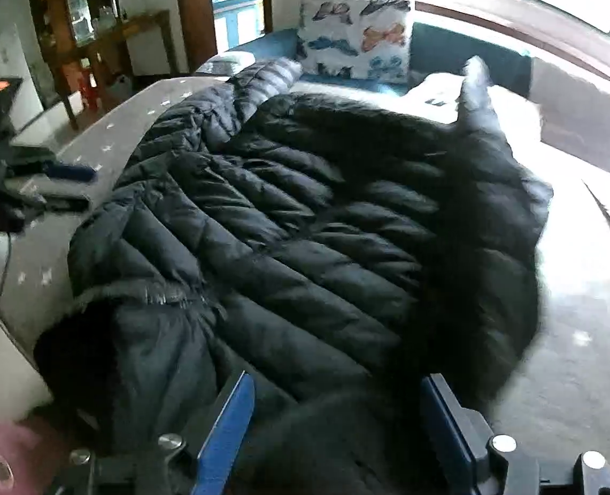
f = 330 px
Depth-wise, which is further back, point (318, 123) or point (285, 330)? point (318, 123)
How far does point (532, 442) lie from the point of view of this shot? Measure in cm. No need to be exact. 21 centimetres
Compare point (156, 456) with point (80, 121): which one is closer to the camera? point (156, 456)
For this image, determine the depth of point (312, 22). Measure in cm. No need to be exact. 148 centimetres
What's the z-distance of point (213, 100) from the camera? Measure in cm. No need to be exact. 50 centimetres
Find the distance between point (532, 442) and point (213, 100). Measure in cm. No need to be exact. 63 centimetres
